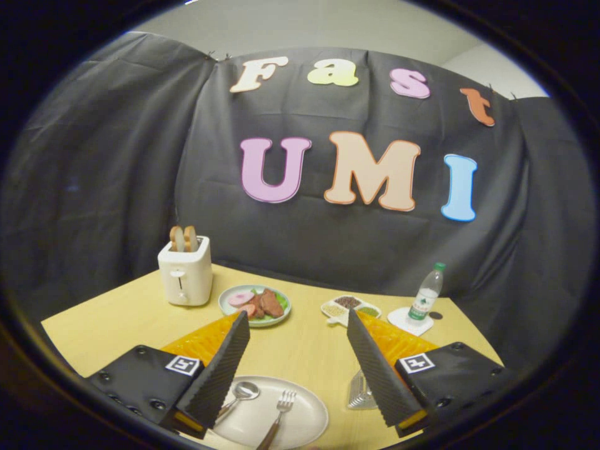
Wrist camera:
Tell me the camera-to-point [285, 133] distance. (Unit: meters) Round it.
around 0.74 m
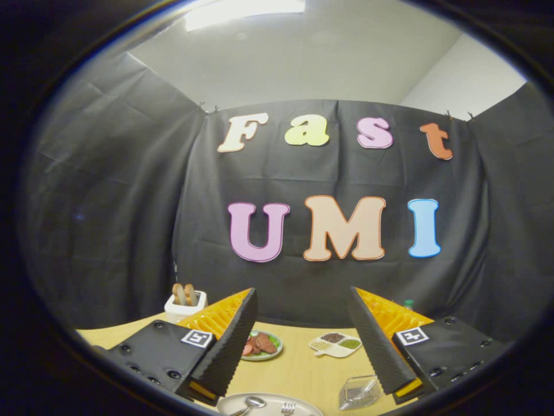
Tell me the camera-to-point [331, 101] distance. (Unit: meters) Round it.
around 0.94 m
